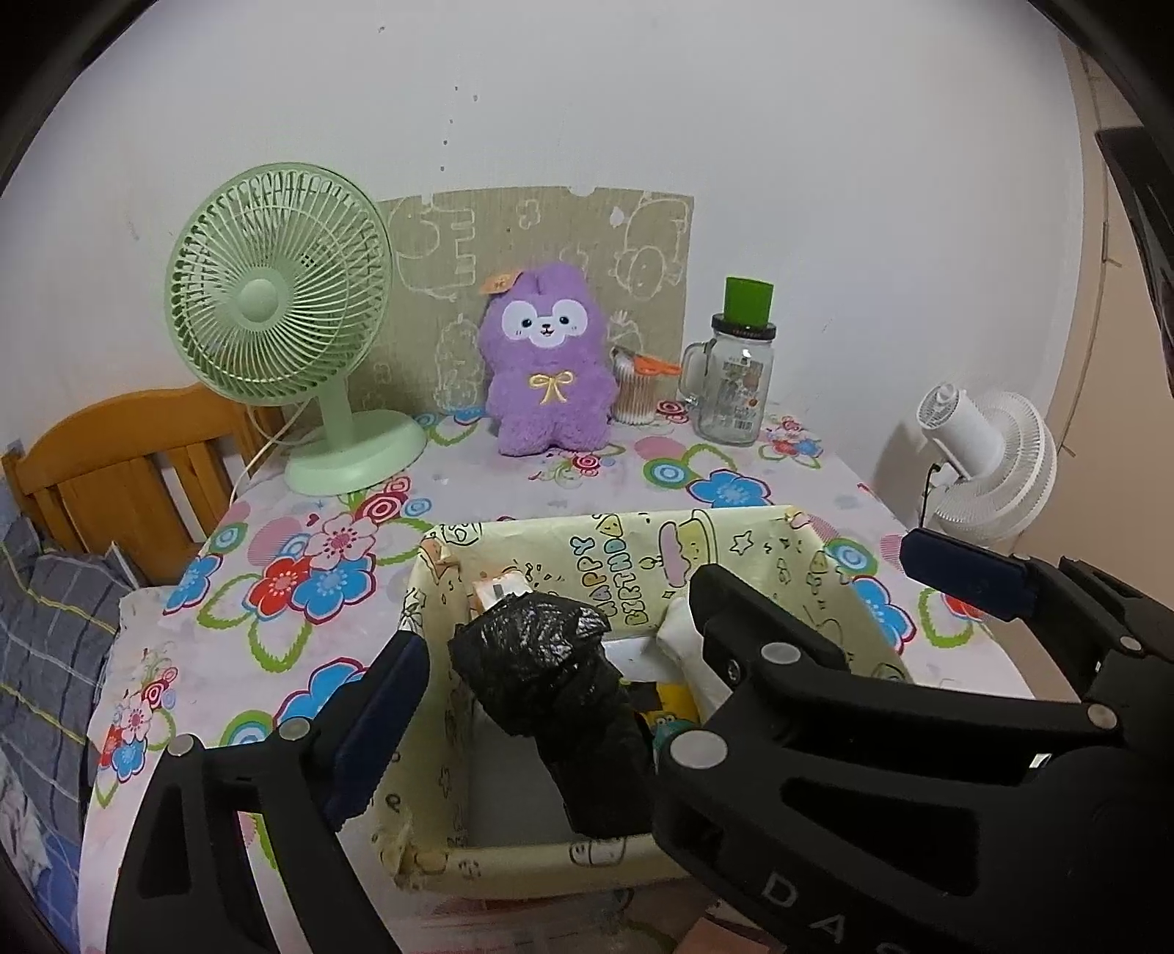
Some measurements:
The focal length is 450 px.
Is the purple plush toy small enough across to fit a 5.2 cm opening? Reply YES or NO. NO
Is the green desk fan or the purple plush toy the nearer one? green desk fan
